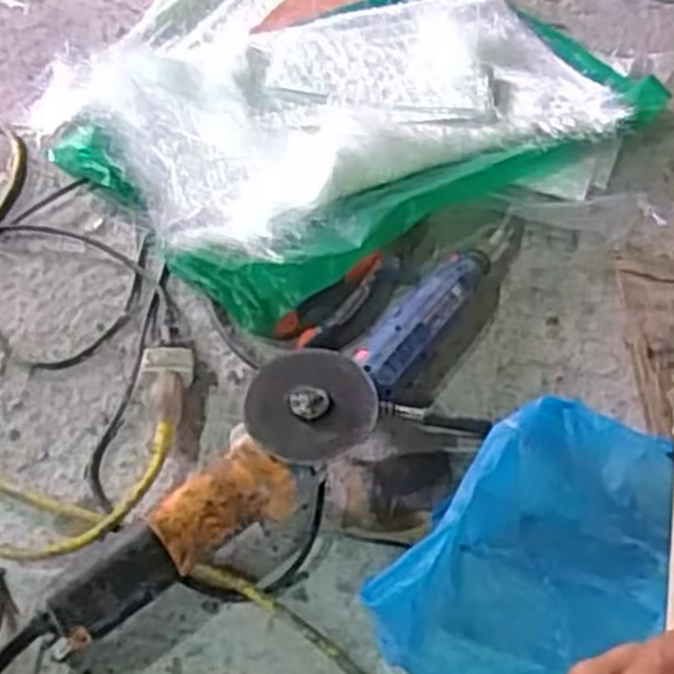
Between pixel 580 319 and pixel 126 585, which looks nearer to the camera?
pixel 126 585

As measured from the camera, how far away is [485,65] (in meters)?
1.071

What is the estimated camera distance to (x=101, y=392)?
2.789ft

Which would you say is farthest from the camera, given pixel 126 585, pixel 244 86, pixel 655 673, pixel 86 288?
pixel 244 86

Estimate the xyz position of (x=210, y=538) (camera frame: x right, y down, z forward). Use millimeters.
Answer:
(-93, 148, 717)

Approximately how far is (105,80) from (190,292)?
0.306m

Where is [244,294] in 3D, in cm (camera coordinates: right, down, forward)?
(-8.3, -4.0, 85.9)

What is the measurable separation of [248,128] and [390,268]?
23.1cm

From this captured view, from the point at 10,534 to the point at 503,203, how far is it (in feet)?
1.812

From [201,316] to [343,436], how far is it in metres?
0.235

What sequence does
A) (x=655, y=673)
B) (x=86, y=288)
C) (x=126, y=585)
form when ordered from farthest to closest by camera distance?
1. (x=86, y=288)
2. (x=126, y=585)
3. (x=655, y=673)

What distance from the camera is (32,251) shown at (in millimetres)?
935

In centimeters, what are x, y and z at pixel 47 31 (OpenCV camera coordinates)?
(-35.8, -37.9, 115.6)

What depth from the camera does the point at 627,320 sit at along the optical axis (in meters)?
0.886

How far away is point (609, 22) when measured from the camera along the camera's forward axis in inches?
46.92

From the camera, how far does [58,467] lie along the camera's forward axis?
80.8 centimetres

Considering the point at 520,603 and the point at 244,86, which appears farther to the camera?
the point at 244,86

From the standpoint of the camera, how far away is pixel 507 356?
0.873 m

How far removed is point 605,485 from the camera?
0.688m

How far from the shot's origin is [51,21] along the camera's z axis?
3.833 ft

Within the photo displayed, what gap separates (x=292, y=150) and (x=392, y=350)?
0.271m

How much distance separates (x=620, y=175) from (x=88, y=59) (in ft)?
1.995

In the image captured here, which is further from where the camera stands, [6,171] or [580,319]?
[6,171]
